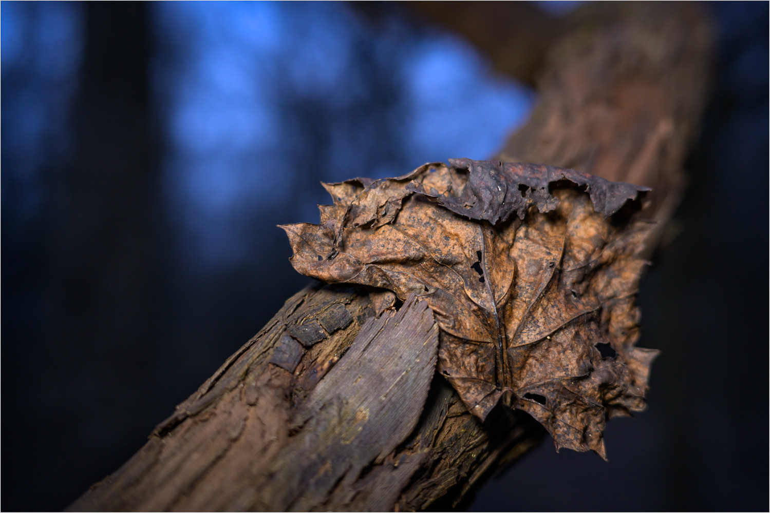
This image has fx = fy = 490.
Input: i need the depth for the dried plant debris at (503, 281)
A rough figure will do.
Output: About 13cm
